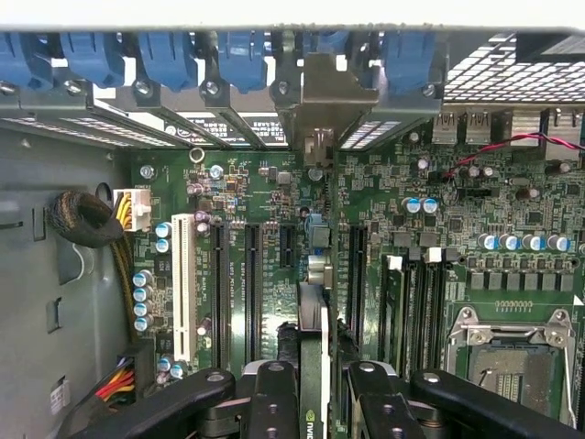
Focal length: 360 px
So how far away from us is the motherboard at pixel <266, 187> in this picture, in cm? I'd estimate 21.3 centimeters.
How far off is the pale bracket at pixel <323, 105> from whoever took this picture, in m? Looks like 0.107 meters.
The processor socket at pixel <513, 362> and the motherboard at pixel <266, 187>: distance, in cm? 18.3 centimeters or so.
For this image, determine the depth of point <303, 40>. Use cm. It's about 9.4 centimeters away.
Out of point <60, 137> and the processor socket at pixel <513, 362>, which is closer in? Point <60, 137> is in front.
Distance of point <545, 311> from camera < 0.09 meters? No
